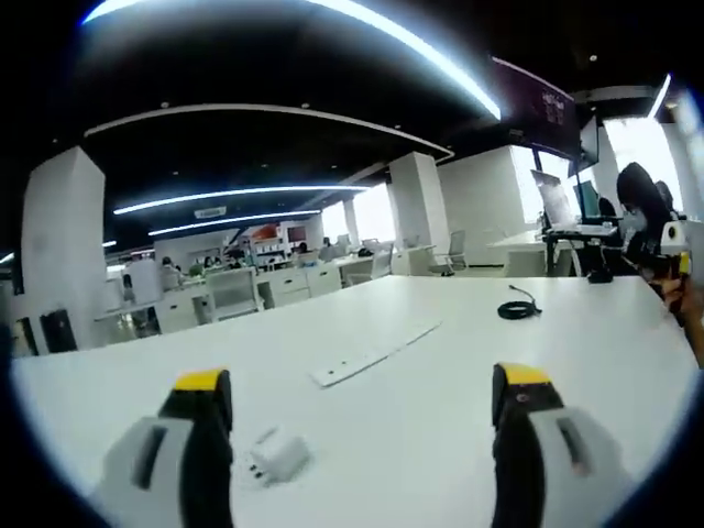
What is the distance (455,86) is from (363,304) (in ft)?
10.698

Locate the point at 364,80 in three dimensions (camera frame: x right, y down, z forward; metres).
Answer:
(0.091, -2.198, 2.161)

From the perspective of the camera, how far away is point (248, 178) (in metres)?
4.147

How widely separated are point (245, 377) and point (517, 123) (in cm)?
107.1

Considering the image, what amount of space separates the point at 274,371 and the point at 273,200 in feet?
19.718

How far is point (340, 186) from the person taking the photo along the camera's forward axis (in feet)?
18.765

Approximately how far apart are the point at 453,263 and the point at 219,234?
5881mm

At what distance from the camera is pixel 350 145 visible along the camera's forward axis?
3884mm

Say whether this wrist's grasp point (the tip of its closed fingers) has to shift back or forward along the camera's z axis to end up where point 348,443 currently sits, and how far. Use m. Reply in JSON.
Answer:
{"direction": "forward", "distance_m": 0.064}

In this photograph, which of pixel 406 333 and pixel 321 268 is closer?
pixel 406 333

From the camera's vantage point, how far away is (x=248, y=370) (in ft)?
1.218

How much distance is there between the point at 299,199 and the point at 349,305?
5.739 m

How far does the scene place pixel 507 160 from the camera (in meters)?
3.744

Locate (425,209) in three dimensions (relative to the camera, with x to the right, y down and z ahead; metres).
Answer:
(1.259, -0.995, 4.098)

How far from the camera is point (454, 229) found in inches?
201.40

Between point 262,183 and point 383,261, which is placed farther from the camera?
point 262,183

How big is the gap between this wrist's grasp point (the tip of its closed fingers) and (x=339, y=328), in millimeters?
450

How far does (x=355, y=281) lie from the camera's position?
2961 mm

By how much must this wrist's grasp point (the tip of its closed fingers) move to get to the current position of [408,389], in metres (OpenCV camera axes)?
(0.071, 0.118, 0.147)

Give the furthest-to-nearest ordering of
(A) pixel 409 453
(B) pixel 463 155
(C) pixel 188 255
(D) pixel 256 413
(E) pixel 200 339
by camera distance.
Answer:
(C) pixel 188 255, (B) pixel 463 155, (E) pixel 200 339, (D) pixel 256 413, (A) pixel 409 453

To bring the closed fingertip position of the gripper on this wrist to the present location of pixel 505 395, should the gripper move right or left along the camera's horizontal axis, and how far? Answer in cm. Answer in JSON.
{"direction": "right", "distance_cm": 6.5}

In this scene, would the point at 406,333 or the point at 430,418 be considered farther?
the point at 406,333

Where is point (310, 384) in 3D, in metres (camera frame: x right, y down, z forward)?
(-0.072, 0.187, 0.319)

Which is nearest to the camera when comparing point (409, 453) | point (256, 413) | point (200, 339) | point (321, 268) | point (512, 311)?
point (409, 453)

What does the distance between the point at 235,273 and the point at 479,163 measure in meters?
5.099

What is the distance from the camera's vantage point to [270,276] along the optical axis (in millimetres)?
2258

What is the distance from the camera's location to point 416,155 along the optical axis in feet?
13.562
